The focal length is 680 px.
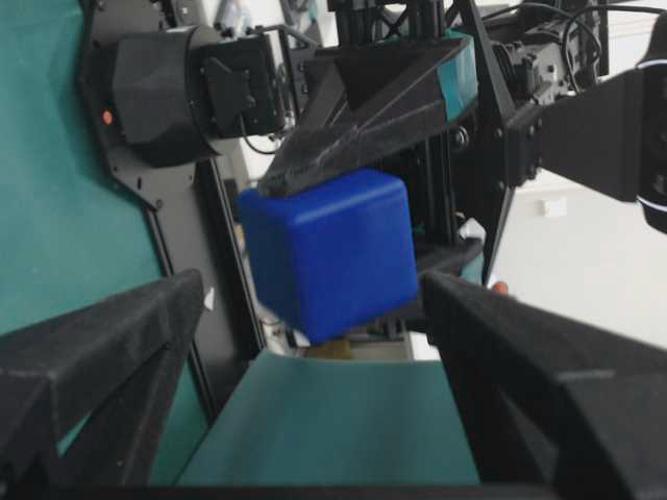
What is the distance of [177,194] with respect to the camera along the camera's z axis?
0.660 meters

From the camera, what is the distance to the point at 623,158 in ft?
0.863

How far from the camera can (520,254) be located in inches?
90.05

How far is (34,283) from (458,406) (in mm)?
438

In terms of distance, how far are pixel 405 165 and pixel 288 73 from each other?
35.3cm

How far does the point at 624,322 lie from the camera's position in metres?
2.284

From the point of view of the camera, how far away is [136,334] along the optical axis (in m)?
0.114

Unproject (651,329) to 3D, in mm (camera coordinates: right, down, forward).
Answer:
(1084, 233, 2274)

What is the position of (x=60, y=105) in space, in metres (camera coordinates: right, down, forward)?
(-0.211, -0.122, 0.535)

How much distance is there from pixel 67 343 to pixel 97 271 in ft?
1.626

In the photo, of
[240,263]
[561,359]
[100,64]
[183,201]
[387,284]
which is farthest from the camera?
[240,263]

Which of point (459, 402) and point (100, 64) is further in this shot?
point (100, 64)

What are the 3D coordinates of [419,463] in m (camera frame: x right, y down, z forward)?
(0.087, 0.195, 0.652)

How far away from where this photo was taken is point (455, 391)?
5.37 inches

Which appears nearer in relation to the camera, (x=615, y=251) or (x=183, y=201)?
(x=183, y=201)

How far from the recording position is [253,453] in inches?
27.17

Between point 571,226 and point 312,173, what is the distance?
2178 millimetres

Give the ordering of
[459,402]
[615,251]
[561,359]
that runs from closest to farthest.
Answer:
[561,359], [459,402], [615,251]

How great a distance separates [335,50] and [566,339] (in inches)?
6.67

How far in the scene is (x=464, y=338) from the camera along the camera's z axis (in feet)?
0.425

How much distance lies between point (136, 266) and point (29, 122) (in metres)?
0.173

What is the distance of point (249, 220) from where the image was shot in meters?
0.193
